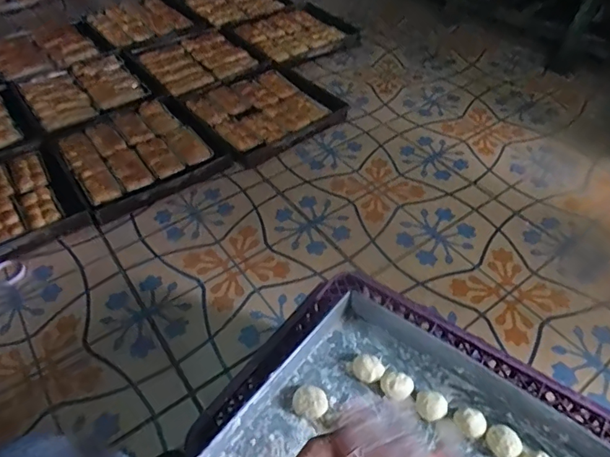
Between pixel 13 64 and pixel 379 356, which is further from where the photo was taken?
pixel 13 64

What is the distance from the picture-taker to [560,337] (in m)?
1.064

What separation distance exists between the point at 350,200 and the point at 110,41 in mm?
1551

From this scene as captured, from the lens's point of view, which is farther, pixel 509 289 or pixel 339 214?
pixel 339 214

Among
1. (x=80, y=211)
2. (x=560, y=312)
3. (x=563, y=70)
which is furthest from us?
(x=563, y=70)

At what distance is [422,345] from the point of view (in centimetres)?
75.3

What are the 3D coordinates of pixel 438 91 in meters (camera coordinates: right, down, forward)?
(0.520, -0.531, 1.771)

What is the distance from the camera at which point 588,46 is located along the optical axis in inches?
71.31

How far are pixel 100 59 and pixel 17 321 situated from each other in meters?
1.142

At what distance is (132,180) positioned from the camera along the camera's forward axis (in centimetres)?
144.9

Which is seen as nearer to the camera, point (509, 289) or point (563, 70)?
point (509, 289)

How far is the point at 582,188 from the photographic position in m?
1.417

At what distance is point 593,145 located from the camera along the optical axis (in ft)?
5.118

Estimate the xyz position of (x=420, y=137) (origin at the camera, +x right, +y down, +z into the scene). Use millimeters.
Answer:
(410, -322, 1619)

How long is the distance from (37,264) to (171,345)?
483mm

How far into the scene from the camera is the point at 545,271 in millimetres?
1204

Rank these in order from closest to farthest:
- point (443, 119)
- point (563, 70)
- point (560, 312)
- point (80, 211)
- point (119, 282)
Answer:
1. point (560, 312)
2. point (119, 282)
3. point (80, 211)
4. point (443, 119)
5. point (563, 70)

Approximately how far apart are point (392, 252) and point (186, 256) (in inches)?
22.08

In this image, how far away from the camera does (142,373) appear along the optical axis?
3.500ft

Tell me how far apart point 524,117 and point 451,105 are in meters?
0.266

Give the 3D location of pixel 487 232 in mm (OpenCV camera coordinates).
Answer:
(512, 12, 1280)

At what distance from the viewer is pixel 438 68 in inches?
74.16

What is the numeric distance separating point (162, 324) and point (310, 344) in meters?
0.527
